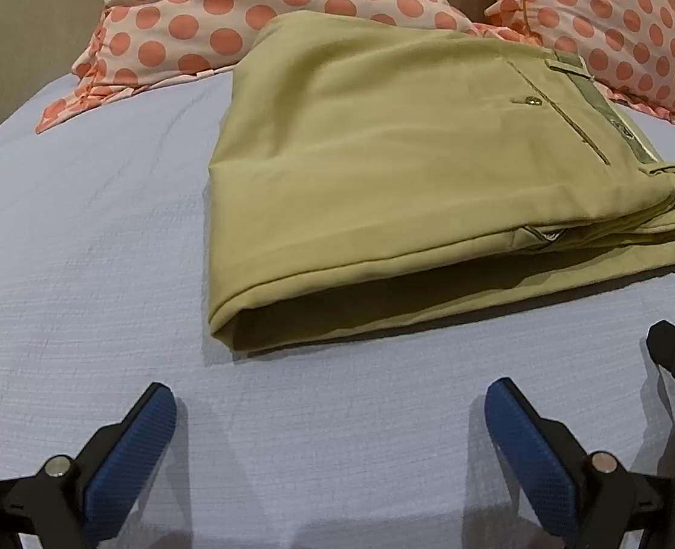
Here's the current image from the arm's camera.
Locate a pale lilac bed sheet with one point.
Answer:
(x=50, y=276)
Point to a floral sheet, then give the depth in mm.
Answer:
I can't see the floral sheet here.
